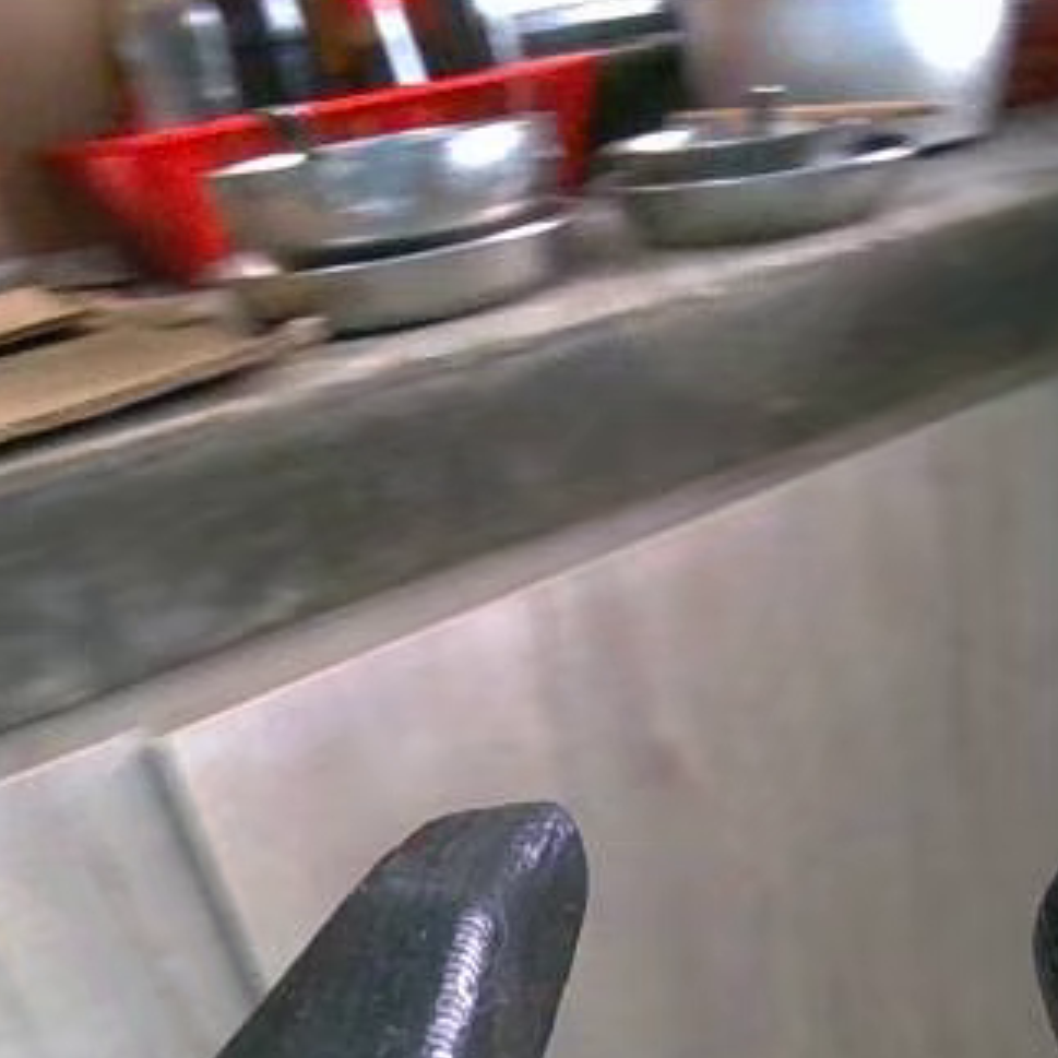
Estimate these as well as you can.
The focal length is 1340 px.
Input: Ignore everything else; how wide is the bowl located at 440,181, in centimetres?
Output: approximately 4.1 cm
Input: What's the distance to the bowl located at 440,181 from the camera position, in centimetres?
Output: approximately 52.1 cm
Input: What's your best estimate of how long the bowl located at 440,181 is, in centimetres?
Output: approximately 13.9 cm
